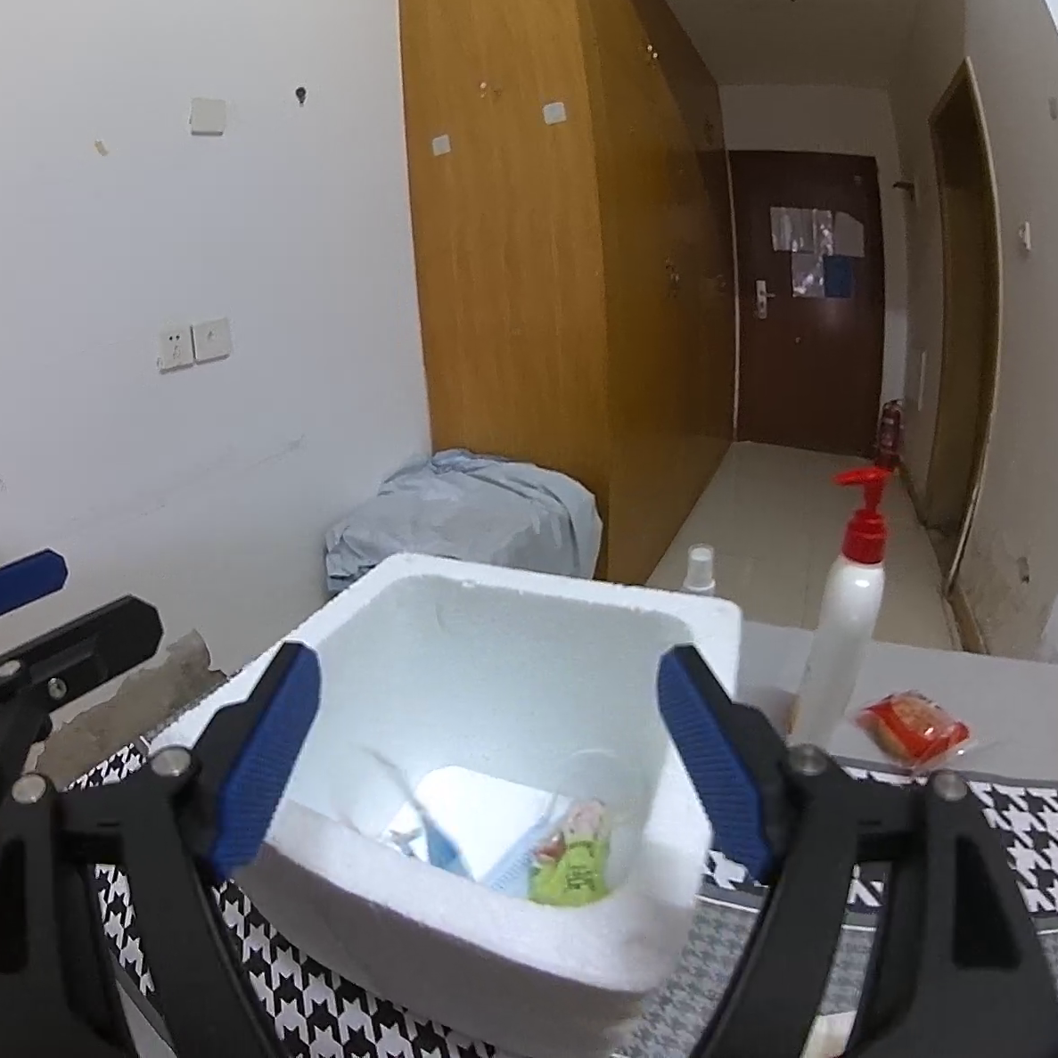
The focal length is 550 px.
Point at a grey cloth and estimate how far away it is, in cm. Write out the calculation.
Location: (454, 504)
Opposite edges: (338, 524), (595, 509)
Span in pixels = √((595 - 338)² + (524 - 509)²) = 257 px
Real span ≈ 67.5 cm
Distance = focal length × real span / span in pixels = 550 × 67.5 / 257 = 144.5 cm
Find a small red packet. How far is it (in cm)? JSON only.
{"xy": [905, 725], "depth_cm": 28.0}
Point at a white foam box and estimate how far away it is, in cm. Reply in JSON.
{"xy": [504, 673], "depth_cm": 27.1}
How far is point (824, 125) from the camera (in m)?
2.398
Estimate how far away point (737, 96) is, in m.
2.627
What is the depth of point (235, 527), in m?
1.168
